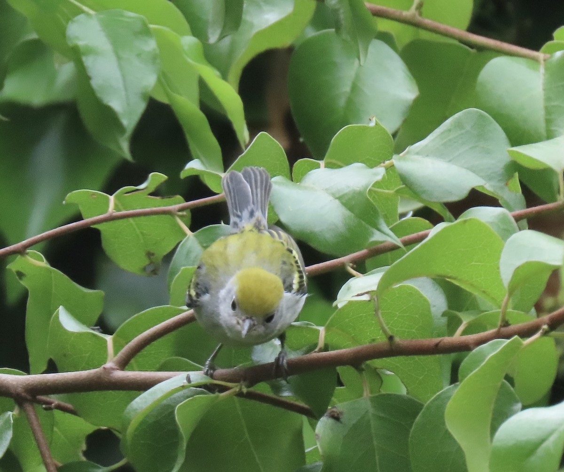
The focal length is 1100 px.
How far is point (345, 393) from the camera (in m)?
0.38
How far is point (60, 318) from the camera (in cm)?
37.0
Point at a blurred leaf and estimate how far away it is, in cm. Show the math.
Location: (116, 71)
Endpoints: (110, 11), (124, 156)
Size in the image = sqrt((124 - 110)**2 + (156 - 11)**2) = 146 px
True size ~ 5.4 cm
Depth = focal length * true size / size in the image = 1100 * 5.4 / 146 = 40.7 cm
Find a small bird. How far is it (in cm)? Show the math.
Location: (248, 272)
Endpoints: (245, 345), (254, 167)
Size in the image = sqrt((254 - 245)**2 + (345 - 167)**2) = 178 px
True size ~ 7.1 cm
Depth = focal length * true size / size in the image = 1100 * 7.1 / 178 = 43.9 cm
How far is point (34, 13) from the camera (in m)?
0.43
